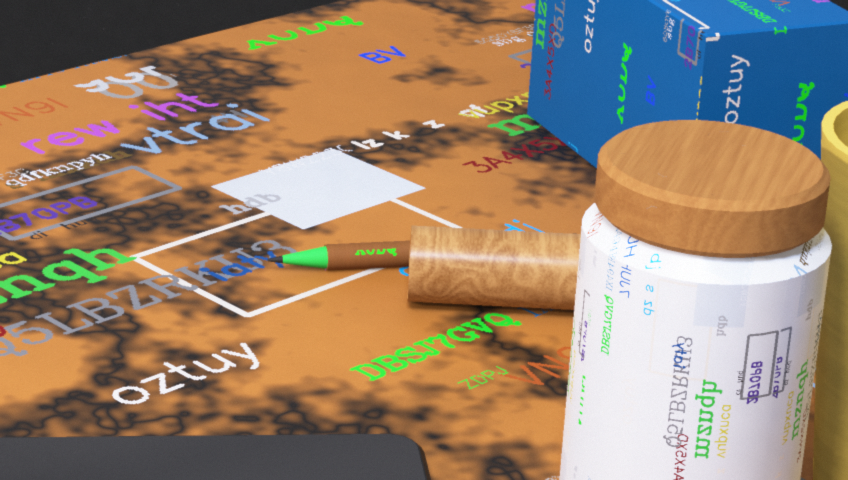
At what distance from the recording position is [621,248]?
0.570 metres

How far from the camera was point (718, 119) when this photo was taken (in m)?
0.800

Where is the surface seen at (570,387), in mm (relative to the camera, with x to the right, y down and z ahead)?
(38, 38, 601)

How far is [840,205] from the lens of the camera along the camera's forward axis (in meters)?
0.602

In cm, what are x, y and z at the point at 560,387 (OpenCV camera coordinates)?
(4.1, 4.5, 70.5)

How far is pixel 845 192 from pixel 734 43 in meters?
0.200

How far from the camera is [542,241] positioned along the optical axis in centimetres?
74.3

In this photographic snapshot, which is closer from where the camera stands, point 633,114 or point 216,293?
point 216,293

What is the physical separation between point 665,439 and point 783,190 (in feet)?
0.225

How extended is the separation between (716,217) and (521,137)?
1.132 ft

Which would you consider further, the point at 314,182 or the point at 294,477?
the point at 314,182

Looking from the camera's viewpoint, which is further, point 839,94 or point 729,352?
point 839,94

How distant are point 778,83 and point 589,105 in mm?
88

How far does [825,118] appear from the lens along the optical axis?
24.30 inches

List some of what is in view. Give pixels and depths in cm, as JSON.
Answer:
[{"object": "jar", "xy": [697, 306], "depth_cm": 56.2}]

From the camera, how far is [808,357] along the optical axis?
22.94 inches

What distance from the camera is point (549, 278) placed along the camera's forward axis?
2.425 ft

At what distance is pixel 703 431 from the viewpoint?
57.5 cm
